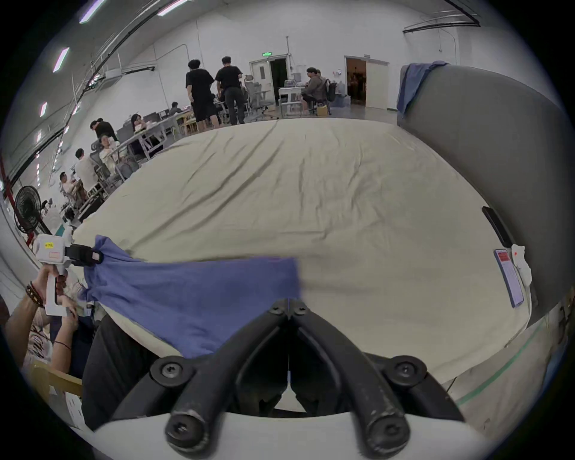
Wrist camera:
> At what distance from the camera does the spot at pixel (177,250) appear?
32.9 centimetres
> At what distance from the camera does the spot at pixel (272,84) appear?
488.9 centimetres
> At what distance from the camera does the spot at pixel (185,342) appear?
19.1 centimetres
> At what distance from the camera does the spot at pixel (369,328) appear?
19.4 centimetres
> At what distance from the camera does the spot at pixel (387,175) appear?
44.7 centimetres
> At what distance from the camera does the spot at pixel (336,118) appear?
104.1 centimetres
